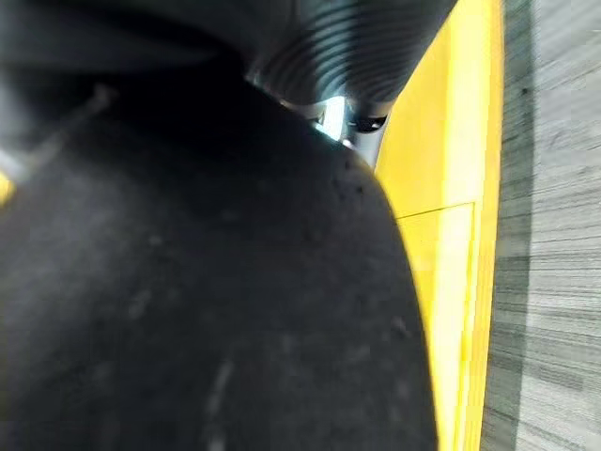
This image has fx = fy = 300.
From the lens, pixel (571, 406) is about 0.461 metres away.
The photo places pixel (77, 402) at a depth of 0.036 metres.
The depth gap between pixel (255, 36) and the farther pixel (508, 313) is 0.508 metres.
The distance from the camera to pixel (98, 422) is 0.035 metres.
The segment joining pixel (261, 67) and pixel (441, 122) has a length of 0.579 metres.
